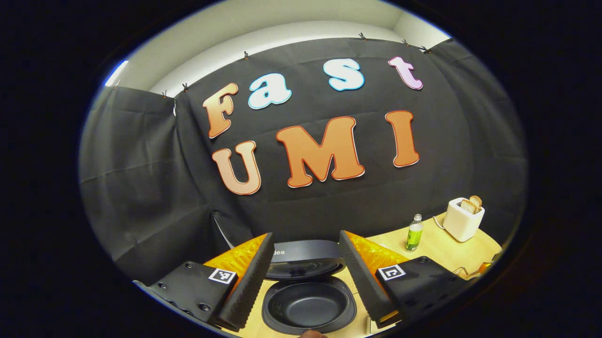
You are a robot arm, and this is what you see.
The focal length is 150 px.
farther of point (218,162) and point (359,225) = point (218,162)
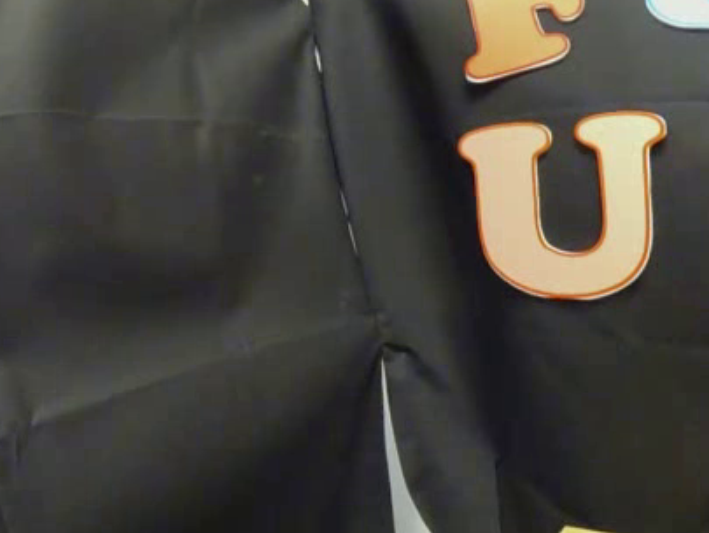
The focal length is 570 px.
farther of point (301,116) and point (11,423) = point (301,116)
